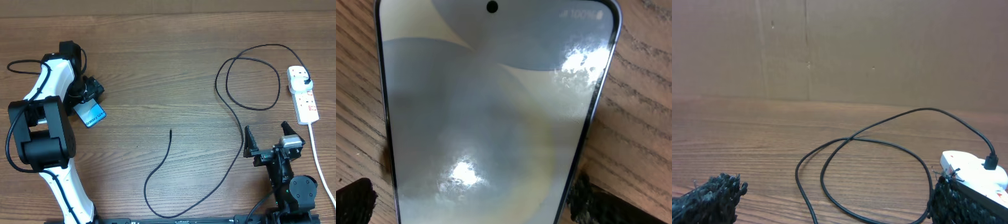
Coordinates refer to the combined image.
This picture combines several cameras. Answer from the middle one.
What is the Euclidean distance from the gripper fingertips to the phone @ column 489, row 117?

3.9 centimetres

